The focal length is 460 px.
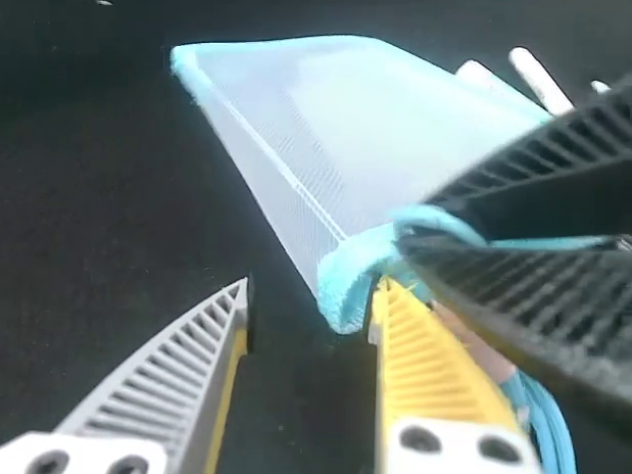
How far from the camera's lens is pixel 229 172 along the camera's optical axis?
0.906ft

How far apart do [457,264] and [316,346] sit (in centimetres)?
12.3

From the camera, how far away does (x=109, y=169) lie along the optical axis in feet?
0.91

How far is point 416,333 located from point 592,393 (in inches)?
1.67

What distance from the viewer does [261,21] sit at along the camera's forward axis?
1.219ft

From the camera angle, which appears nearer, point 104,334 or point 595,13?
point 104,334

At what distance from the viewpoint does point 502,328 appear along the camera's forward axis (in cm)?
8.1

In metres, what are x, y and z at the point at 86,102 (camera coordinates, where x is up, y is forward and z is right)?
(0.092, 0.311, -0.157)

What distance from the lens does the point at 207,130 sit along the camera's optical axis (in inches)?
11.68

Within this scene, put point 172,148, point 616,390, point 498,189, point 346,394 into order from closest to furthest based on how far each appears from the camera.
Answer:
point 616,390 < point 498,189 < point 346,394 < point 172,148

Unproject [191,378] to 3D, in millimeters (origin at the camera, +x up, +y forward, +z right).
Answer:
(-31, 101, -27)

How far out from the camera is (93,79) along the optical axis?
1.069 feet

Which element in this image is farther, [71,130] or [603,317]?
[71,130]

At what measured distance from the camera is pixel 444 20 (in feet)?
1.23

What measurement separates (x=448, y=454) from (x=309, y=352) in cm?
14.3

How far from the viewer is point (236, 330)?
0.12 metres

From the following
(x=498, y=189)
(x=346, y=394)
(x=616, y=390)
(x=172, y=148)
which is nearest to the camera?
(x=616, y=390)

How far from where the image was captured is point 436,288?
102 mm

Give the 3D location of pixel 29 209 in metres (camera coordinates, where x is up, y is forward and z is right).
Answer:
(0.015, 0.257, -0.162)

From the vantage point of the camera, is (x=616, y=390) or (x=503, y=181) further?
(x=503, y=181)

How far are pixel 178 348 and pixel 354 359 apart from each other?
0.387ft

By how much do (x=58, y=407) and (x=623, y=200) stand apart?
0.21m

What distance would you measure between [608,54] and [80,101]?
1.258ft
